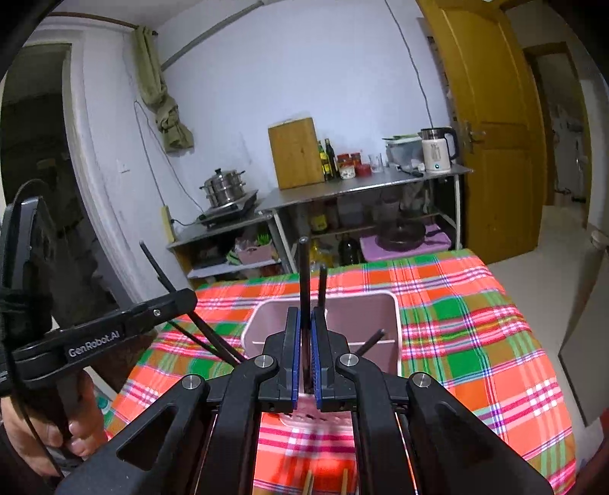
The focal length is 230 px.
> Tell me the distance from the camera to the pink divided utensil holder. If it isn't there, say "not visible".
About 23cm.
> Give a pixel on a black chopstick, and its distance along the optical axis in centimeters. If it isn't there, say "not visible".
column 303, row 273, 11cm
